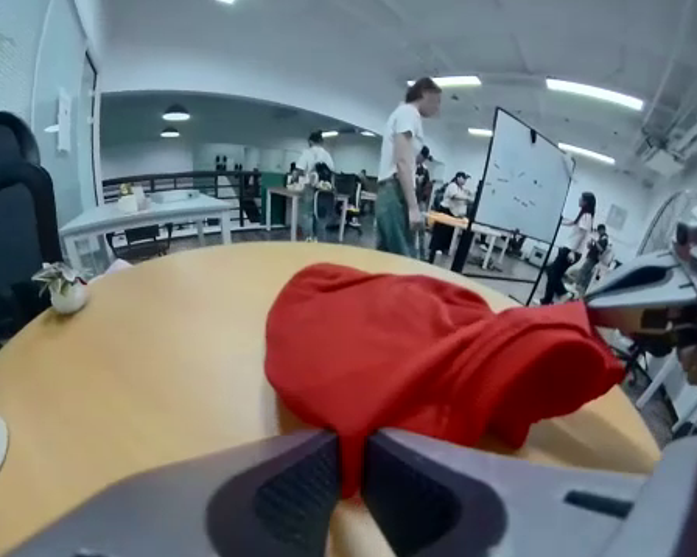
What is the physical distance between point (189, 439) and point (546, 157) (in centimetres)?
262.2

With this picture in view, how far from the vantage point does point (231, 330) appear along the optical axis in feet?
0.908

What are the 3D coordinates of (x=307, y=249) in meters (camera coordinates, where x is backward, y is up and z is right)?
(-0.639, 0.080, -0.112)

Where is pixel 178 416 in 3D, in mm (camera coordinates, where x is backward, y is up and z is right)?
(-154, -114, -149)

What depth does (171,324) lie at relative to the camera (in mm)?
270

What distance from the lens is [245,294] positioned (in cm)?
36.8

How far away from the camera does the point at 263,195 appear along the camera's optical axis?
3785 mm

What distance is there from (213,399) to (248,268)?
1.092 feet

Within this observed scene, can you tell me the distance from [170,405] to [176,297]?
0.730ft

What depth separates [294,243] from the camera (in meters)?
0.683

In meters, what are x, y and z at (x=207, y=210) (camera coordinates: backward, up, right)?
(-1.269, 0.418, -0.825)

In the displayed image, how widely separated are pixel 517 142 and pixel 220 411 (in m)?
2.268

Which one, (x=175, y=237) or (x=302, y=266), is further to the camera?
(x=175, y=237)

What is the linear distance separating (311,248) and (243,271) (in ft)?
0.796

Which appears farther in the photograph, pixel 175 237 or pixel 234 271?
pixel 175 237

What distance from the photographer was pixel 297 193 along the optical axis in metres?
3.130

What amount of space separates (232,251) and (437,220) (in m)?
2.318

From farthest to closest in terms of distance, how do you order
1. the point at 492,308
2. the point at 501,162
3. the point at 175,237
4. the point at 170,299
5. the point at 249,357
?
the point at 175,237, the point at 501,162, the point at 492,308, the point at 170,299, the point at 249,357

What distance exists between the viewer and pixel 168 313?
290 millimetres

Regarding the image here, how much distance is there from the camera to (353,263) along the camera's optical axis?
0.574m

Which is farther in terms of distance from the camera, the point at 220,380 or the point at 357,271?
the point at 357,271

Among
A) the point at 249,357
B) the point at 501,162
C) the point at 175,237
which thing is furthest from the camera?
the point at 175,237

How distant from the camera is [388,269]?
1.856 ft
